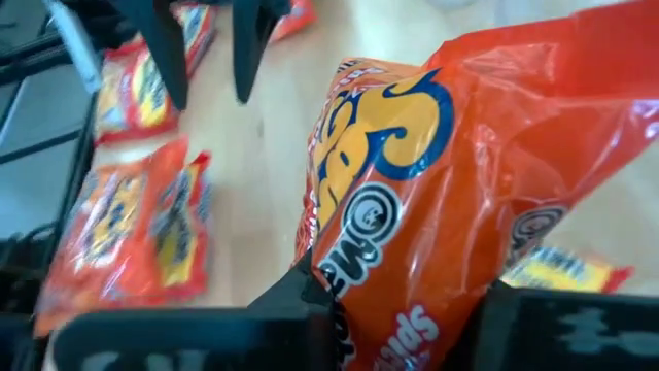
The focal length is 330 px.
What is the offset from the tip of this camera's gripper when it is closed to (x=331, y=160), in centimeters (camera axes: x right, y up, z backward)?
(-1.0, 2.5, 2.4)

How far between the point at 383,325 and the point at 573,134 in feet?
0.156

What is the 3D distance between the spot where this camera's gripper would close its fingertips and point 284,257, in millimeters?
192

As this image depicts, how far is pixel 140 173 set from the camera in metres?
0.268

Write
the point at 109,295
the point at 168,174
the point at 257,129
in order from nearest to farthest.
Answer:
the point at 109,295 → the point at 168,174 → the point at 257,129

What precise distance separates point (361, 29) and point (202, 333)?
439 millimetres

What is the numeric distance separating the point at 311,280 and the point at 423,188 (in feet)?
0.094

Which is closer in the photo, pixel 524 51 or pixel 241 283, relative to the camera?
pixel 524 51

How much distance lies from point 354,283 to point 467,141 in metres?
0.034

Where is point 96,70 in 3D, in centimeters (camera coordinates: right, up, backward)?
(-34.2, 17.0, -48.8)

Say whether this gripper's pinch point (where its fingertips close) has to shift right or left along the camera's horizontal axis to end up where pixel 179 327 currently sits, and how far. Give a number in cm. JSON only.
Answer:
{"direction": "left", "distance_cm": 2.6}

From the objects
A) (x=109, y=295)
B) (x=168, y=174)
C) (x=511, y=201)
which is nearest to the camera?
(x=511, y=201)

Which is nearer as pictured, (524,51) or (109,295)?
(524,51)

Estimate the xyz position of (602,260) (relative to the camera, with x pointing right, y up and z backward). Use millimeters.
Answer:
(192, -52, -231)

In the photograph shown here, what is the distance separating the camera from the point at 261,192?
33.1 cm

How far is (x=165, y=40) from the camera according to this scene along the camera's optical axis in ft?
0.585

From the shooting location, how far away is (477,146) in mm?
58

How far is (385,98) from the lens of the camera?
0.074 meters

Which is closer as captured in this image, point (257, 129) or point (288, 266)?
point (288, 266)

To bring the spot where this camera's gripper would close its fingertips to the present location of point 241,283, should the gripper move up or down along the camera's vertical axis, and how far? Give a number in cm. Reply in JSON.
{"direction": "down", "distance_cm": 6.6}

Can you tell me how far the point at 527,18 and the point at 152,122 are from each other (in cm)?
44.0

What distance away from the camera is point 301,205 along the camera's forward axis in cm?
31.2

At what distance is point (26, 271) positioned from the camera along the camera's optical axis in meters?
0.314

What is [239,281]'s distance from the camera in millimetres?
289

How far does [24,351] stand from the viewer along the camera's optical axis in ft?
0.980

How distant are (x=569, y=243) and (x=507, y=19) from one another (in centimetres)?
26.0

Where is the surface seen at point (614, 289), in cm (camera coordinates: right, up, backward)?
(18.9, -6.8, -21.8)
